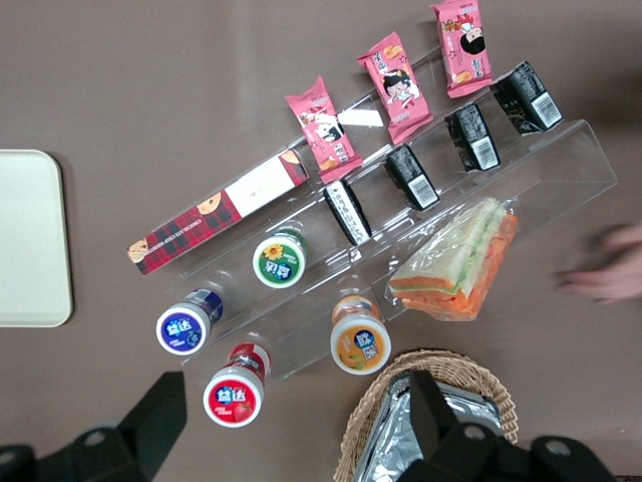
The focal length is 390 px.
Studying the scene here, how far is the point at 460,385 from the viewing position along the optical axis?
0.58 m

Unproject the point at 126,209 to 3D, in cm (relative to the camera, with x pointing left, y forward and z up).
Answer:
(29.4, 57.0, 4.8)

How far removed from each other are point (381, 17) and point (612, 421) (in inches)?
27.55

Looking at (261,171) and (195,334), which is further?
(261,171)

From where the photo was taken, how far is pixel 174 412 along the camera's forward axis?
12.8cm

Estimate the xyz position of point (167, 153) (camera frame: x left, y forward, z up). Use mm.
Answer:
(229, 557, 128)

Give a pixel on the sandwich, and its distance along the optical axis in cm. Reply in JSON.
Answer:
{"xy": [457, 269], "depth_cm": 32.5}

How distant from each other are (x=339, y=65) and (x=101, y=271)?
18.28 inches

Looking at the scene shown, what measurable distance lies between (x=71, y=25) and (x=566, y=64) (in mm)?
690

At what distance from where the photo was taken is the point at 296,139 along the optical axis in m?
0.55

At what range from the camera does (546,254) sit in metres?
0.57

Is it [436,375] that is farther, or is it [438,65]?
[436,375]

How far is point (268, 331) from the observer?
509 mm

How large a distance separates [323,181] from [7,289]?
20.29 inches

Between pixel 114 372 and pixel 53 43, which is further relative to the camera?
pixel 114 372

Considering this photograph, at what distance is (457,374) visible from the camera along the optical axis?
56.3 cm

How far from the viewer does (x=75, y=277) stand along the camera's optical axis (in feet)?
1.92

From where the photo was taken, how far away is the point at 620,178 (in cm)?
54.9
